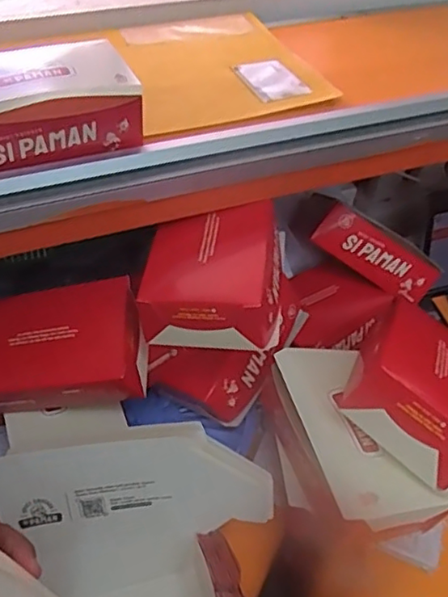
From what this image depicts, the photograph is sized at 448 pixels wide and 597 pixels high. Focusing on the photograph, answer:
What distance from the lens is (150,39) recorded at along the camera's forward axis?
735mm

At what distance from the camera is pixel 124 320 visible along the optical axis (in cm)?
55.4

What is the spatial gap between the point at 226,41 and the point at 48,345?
1.393ft

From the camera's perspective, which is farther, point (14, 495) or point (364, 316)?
point (364, 316)

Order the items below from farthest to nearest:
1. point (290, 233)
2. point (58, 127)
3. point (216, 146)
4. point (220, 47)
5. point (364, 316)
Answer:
point (290, 233) → point (364, 316) → point (220, 47) → point (216, 146) → point (58, 127)

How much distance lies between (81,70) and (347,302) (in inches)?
17.90

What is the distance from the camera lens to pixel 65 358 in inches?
21.77

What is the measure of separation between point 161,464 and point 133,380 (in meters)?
0.094

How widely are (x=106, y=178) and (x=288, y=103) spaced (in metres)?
0.226

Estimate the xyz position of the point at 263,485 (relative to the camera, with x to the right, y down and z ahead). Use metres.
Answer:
(0.032, 0.170, 0.537)

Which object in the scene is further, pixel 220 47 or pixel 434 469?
pixel 220 47

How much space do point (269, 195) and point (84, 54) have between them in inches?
8.67

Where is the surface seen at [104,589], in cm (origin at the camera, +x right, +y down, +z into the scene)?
(-11.9, 28.4, 55.6)

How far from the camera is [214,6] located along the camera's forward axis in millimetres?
767

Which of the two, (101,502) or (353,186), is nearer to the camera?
(101,502)

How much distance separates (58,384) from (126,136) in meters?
0.237

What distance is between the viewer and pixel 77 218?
51.6cm

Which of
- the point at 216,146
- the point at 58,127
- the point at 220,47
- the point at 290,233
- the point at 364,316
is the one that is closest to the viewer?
the point at 58,127

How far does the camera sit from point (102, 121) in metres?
0.497

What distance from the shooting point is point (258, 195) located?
59.8cm

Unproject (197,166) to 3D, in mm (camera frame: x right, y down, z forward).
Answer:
(-27, -120, 541)

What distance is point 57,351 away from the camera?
558 mm

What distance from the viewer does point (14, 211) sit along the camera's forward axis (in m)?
0.487
